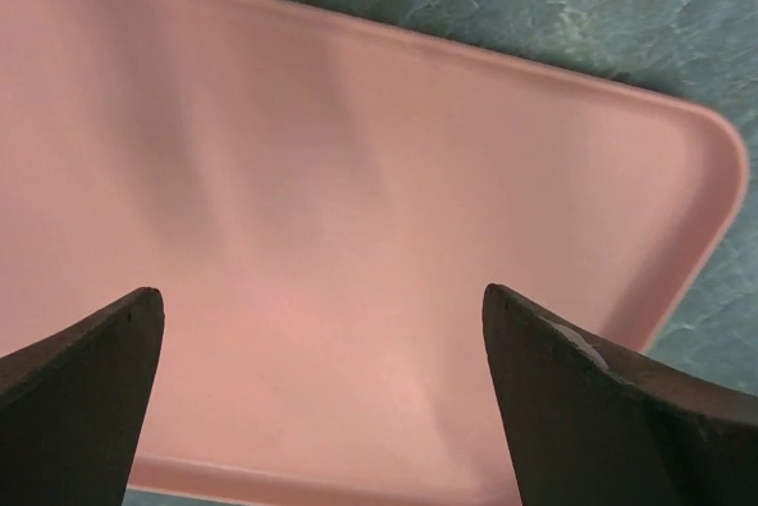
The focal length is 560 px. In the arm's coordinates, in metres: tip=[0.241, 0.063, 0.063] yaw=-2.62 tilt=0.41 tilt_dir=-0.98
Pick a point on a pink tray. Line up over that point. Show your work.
Pink tray: pixel (288, 176)
Spot straight below the gripper: (325, 210)
Gap right in the picture ≈ -0.013 m
Gap up in the picture ≈ 0.013 m
Picture right, in the arm's axes = (cos(yaw), sin(yaw)) = (cos(-2.62), sin(-2.62)) = (-0.867, -0.498)
Picture up, in the arm's axes = (-sin(yaw), cos(yaw)) = (0.498, -0.867)
Move = gap right · picture right + gap up · picture up = -0.013 · (-0.867, -0.498) + 0.013 · (0.498, -0.867) = (0.018, -0.005) m
Target = tip + move = (0.241, 0.063) + (0.018, -0.005) = (0.259, 0.058) m
Distance to move = √(0.018² + (-0.005)²) = 0.019 m
Lined up already (within 0.02 m)? 0.019 < 0.02, so yes
